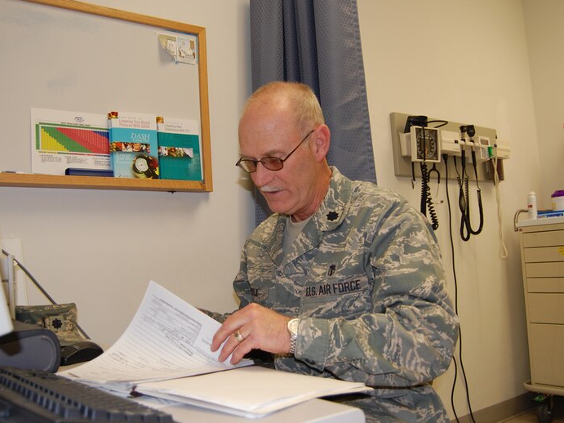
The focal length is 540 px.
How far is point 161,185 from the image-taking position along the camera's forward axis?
1.78 m

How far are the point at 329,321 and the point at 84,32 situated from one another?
126 centimetres

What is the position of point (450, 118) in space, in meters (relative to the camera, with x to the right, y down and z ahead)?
(0.92, -0.51, 3.01)

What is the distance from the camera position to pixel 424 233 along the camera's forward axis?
1.26 meters

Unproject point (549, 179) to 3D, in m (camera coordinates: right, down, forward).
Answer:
(1.71, -0.21, 3.56)

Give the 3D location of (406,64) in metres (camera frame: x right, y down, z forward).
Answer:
(0.63, -0.75, 2.79)

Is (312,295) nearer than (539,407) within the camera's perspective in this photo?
Yes

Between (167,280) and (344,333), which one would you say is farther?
(167,280)

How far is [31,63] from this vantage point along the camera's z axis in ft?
5.30

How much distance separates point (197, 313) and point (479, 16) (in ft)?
9.72

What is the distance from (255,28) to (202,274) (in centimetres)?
96

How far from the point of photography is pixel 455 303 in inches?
112

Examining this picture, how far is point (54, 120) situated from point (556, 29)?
319 centimetres

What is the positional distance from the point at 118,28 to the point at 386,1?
58.5 inches

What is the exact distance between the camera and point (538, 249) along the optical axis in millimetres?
2938

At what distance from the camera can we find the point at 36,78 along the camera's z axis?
1.62 m

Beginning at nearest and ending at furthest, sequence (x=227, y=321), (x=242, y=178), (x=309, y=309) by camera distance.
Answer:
(x=227, y=321)
(x=309, y=309)
(x=242, y=178)

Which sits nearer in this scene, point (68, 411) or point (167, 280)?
point (68, 411)

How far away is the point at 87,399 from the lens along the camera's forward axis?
0.57 m

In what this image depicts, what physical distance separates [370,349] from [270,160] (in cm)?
60

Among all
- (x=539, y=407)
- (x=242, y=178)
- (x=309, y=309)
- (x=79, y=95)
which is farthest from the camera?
(x=539, y=407)

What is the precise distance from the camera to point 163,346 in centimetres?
102

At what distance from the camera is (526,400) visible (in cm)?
321
